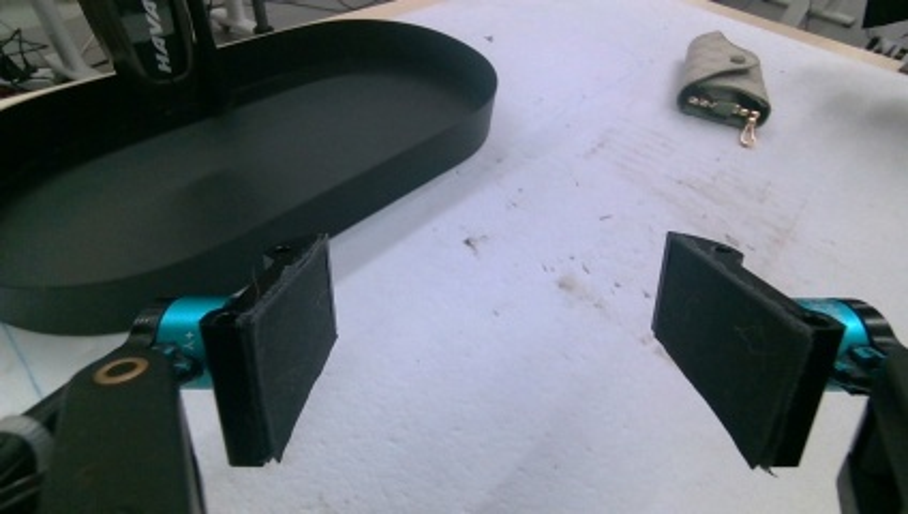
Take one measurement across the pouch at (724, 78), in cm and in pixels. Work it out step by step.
Physical span ≈ 6.2 cm
Opposite edges: (682, 66), (764, 90)
Span in pixels = sqrt((764 - 682)^2 + (90 - 66)^2) = 85 px
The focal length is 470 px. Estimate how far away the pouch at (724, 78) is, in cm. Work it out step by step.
Depth = focal length * physical span / span in pixels = 470 * 6.2 / 85 = 34.3 cm
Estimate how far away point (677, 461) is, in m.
0.168
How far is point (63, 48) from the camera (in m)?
1.490
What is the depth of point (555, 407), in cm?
17.8
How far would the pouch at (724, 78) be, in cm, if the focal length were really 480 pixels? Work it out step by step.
Depth = focal length * physical span / span in pixels = 480 * 6.2 / 85 = 35.0 cm
